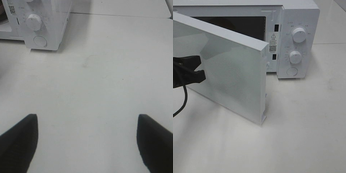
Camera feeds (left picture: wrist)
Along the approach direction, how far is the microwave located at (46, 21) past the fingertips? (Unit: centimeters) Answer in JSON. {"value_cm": 37.7}
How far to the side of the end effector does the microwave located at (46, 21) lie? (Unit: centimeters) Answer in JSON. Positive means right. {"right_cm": -9.6}
